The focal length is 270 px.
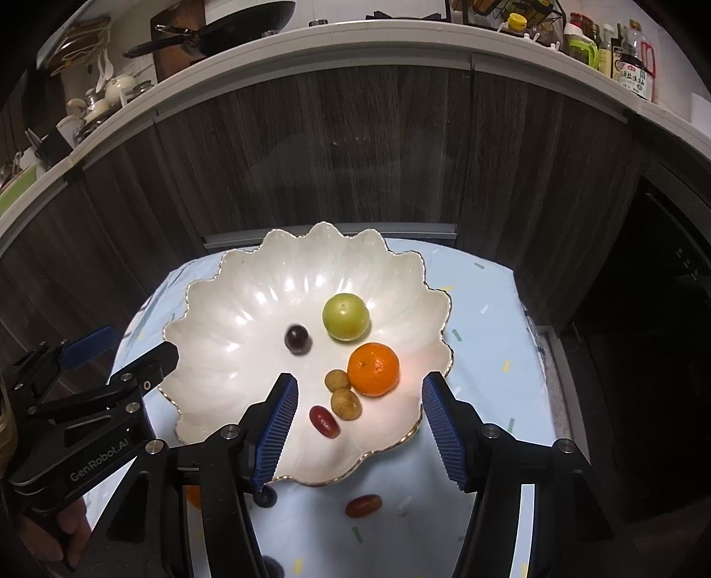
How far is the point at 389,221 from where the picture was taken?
524 millimetres

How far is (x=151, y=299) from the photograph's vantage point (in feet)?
1.18

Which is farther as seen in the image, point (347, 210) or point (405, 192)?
point (347, 210)

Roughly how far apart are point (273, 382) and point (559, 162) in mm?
587

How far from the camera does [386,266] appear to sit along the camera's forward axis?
0.983 ft

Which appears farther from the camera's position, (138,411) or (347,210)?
(347,210)

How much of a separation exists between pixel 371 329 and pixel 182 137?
51.4 centimetres

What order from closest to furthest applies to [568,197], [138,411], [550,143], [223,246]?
[138,411], [550,143], [568,197], [223,246]

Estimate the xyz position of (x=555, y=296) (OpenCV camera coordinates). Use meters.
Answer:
(0.547, -0.028, 0.622)

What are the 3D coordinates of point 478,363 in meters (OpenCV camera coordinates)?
(0.122, 0.058, 0.259)

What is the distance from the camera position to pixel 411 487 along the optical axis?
190 millimetres

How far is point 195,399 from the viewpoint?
0.709 feet

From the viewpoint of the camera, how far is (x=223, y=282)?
30.3 centimetres

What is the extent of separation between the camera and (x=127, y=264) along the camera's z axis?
654mm

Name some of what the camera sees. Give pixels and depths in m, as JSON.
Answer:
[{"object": "berry", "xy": [265, 496], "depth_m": 0.183}, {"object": "table", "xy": [489, 356], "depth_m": 0.260}]

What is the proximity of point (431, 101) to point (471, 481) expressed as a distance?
469 millimetres

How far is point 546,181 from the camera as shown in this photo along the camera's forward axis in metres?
0.40

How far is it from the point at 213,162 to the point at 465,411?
22.40 inches
